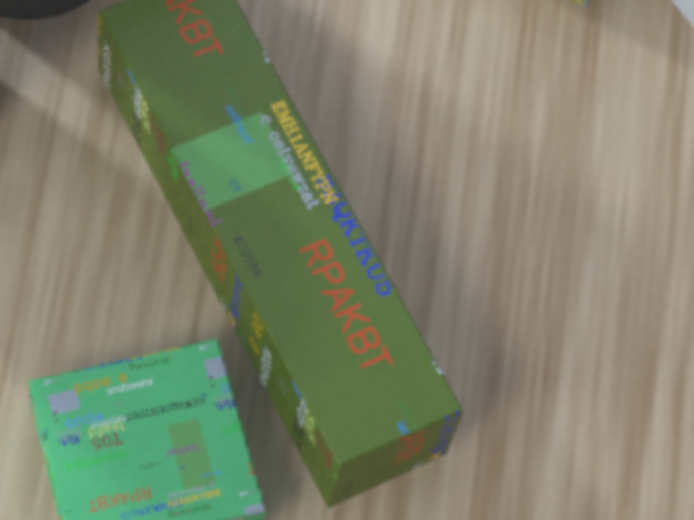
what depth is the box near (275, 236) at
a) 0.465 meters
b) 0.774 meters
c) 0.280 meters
b) 0.774 meters
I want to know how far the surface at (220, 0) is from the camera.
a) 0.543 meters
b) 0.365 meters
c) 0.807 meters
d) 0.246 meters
c) 0.807 meters
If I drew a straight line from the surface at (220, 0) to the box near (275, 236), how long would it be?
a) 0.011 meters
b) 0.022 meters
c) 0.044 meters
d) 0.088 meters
d) 0.088 meters
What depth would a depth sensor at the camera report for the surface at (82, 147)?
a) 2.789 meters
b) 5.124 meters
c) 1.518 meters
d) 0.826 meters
d) 0.826 meters
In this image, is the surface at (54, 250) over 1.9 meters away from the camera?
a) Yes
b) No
b) No
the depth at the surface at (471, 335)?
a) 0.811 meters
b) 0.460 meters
a) 0.811 meters
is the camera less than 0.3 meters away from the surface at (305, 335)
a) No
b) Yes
a) No
